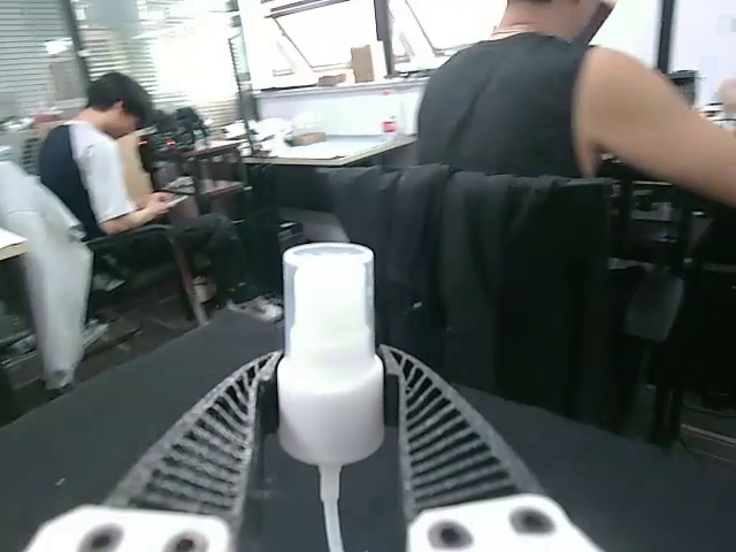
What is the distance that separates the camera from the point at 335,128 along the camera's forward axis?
247.1 centimetres

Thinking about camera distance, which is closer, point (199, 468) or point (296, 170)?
point (199, 468)

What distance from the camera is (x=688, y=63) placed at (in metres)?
1.779

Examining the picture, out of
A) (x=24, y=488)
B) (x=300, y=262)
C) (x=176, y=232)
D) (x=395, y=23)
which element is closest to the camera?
(x=300, y=262)

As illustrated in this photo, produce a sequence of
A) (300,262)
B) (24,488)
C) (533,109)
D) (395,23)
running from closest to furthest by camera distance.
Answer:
(300,262)
(24,488)
(533,109)
(395,23)

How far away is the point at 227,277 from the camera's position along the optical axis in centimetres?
205.6

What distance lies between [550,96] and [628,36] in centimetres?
156.6

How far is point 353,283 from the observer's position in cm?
11.0

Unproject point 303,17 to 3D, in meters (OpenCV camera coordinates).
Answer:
(-0.289, -1.250, 2.595)

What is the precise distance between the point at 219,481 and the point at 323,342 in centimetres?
3.6

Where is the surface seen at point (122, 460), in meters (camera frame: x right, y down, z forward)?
(-0.219, 0.174, 0.480)

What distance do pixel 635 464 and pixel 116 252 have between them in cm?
180.4

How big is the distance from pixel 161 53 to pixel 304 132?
1.115m

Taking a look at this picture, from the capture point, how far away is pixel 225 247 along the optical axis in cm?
200.9

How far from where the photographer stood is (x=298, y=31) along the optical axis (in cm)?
264.3

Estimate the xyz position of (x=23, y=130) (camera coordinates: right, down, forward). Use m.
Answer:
(-1.661, -0.687, 2.572)

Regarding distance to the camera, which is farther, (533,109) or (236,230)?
(236,230)

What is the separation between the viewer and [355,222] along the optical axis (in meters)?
0.775

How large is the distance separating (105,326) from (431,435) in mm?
2190

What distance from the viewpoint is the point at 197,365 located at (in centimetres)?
60.5

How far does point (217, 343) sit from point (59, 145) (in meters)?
1.386

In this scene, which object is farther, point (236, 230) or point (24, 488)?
point (236, 230)

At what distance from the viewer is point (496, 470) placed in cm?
8.9
